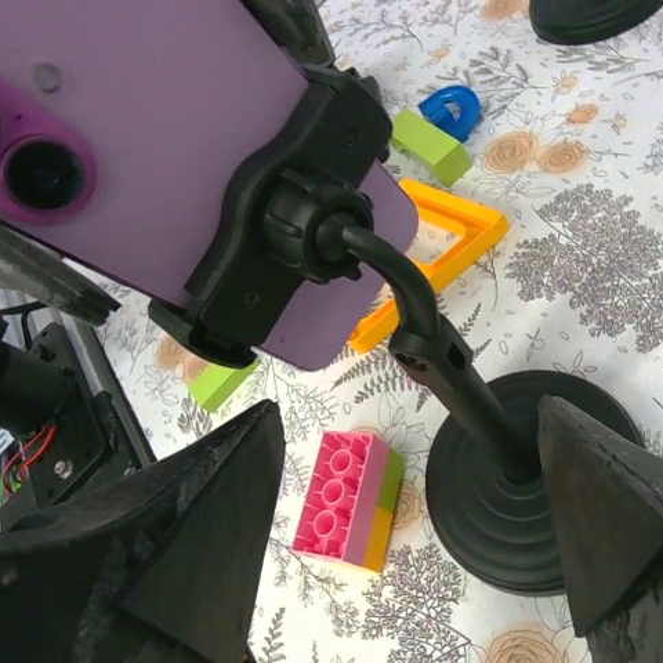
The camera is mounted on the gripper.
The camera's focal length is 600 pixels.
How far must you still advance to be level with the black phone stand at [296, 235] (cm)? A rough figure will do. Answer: About 3 centimetres
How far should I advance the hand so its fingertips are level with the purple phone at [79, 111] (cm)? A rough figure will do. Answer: About 3 centimetres
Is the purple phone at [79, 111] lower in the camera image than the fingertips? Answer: No
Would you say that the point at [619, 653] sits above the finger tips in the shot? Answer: No
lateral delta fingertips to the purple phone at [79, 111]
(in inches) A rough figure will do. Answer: Left by 3 inches
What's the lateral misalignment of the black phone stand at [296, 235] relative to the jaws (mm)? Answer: Left by 27 millimetres
